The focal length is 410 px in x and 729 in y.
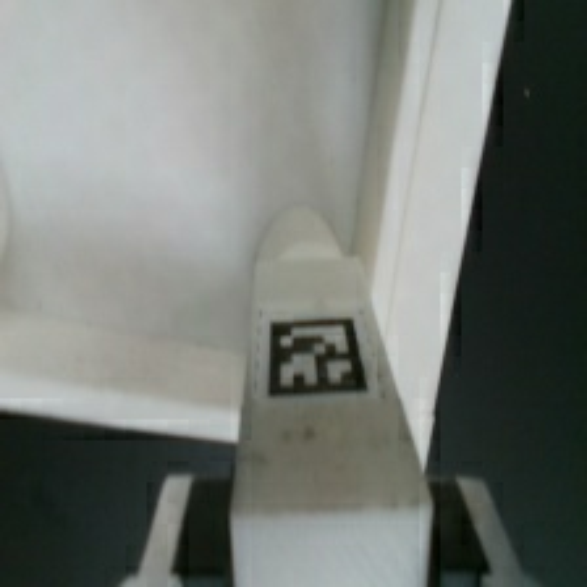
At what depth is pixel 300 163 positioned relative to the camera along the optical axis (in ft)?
0.48

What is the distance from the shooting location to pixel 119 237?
0.474ft

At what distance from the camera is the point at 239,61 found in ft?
0.45

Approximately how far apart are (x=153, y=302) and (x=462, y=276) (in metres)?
0.12

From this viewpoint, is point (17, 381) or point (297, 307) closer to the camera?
point (297, 307)

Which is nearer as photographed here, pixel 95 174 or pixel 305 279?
pixel 305 279

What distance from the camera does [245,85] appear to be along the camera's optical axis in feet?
0.46

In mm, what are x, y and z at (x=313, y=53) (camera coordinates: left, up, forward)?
(-5, 45, 139)

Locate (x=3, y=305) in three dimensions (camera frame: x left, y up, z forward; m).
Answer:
(0.101, -0.003, 0.143)

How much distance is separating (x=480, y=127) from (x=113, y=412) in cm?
12.2

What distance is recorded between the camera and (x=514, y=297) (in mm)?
168

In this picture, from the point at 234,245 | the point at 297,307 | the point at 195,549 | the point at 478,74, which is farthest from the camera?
the point at 234,245

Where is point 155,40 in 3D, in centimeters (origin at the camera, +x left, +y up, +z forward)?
(4.6, 4.5, 13.4)

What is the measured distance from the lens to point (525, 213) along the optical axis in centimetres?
16.2

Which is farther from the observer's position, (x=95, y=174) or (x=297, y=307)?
(x=95, y=174)

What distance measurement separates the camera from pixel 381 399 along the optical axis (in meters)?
0.08

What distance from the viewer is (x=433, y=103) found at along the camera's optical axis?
0.402 feet

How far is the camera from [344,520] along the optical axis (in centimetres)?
6.2

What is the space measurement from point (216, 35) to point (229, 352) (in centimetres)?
6.3

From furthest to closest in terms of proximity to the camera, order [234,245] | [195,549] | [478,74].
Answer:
1. [234,245]
2. [478,74]
3. [195,549]

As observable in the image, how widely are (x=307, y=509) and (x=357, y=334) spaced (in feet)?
0.10

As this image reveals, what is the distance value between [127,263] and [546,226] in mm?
160

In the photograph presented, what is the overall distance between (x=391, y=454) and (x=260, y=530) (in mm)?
22
